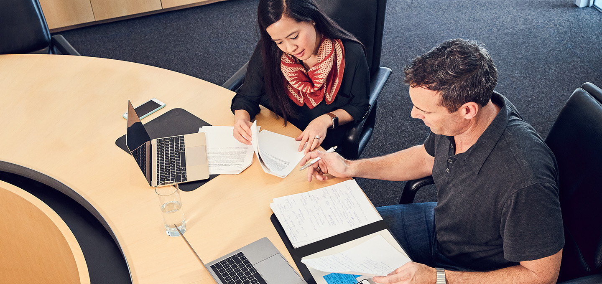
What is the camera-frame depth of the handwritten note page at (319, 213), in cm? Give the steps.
Opposite edges: (280, 224), (366, 196)
Real size across the line of sight ≈ 26.6 cm
Apparent size = √((366 − 280)² + (224 − 196)²) = 90 px
Focal length ≈ 450 px
Distance = focal length × real size / apparent size = 450 × 26.6 / 90 = 133.0 cm
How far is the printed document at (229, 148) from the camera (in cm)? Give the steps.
Opposite edges: (206, 149), (254, 149)
Real size across the line of sight ≈ 16.8 cm
Apparent size = 254 − 206 = 48 px
Distance = focal length × real size / apparent size = 450 × 16.8 / 48 = 157.5 cm
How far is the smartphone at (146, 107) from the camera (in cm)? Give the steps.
Opposite edges: (125, 119), (159, 100)
Real size across the line of sight ≈ 15.4 cm
Apparent size = √((159 − 125)² + (119 − 100)²) = 39 px
Distance = focal length × real size / apparent size = 450 × 15.4 / 39 = 177.7 cm
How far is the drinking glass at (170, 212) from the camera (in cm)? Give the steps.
Opposite edges: (165, 181), (176, 236)
Real size across the line of sight ≈ 16.4 cm
Apparent size = √((176 − 165)² + (236 − 181)²) = 56 px
Distance = focal length × real size / apparent size = 450 × 16.4 / 56 = 131.8 cm
